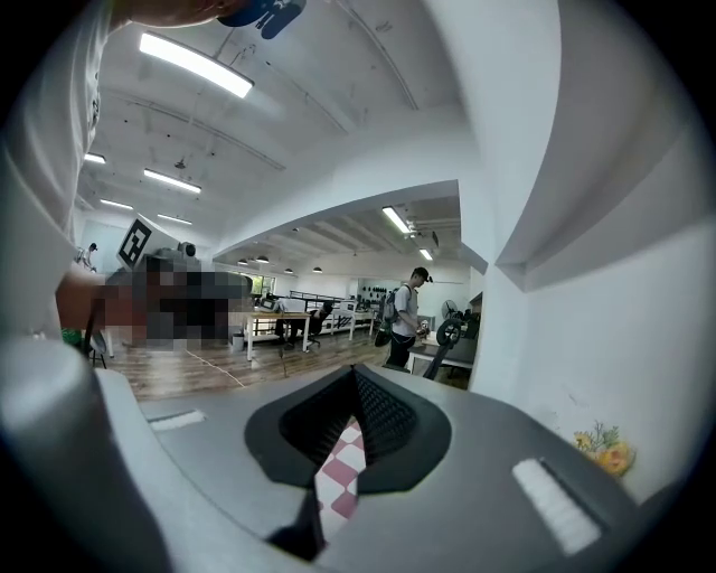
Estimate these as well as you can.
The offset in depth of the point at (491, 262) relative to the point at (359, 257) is -16.3 ft.
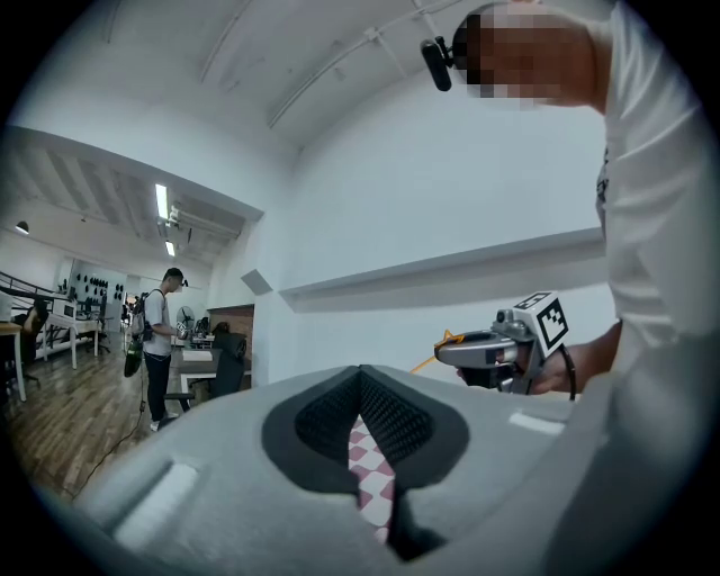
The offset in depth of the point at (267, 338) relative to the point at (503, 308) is 2.0 ft.
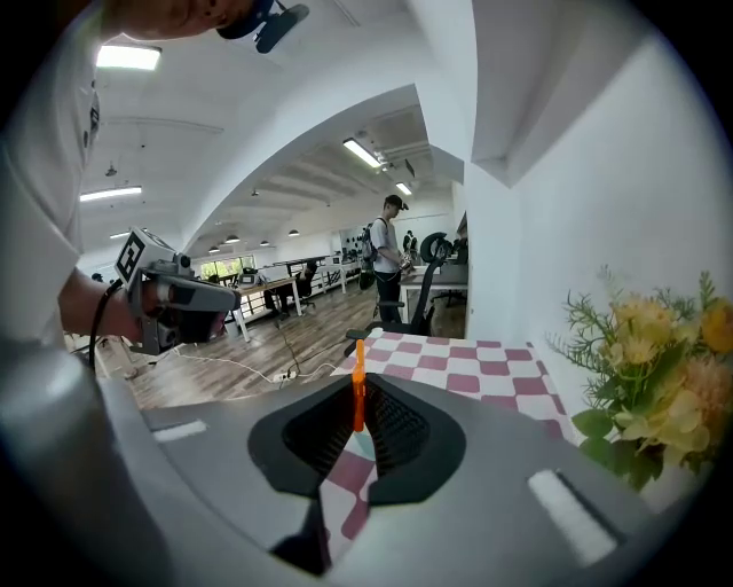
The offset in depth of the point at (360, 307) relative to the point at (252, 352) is 4.9 ft.
